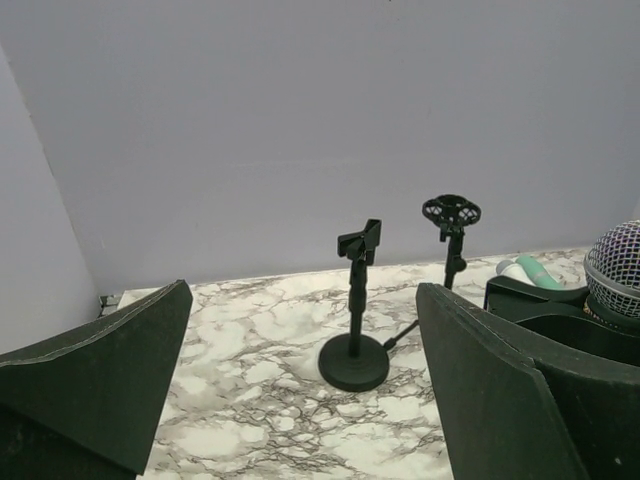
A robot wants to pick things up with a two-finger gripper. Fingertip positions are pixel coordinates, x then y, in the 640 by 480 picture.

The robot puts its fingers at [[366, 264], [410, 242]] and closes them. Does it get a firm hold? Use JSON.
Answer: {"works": false, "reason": "finger_hits_object"}

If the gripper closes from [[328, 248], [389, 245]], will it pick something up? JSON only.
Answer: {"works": true}

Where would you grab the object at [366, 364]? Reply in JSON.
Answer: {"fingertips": [[329, 254], [382, 257]]}

